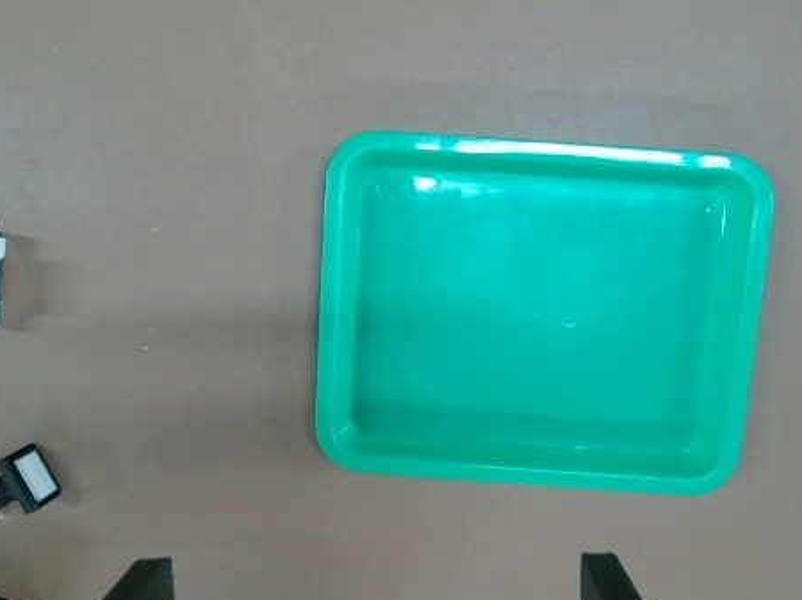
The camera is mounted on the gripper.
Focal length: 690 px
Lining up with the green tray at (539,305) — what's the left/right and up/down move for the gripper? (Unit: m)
right 0.107m, up 0.023m

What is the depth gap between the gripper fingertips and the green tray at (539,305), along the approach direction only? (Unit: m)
0.390m

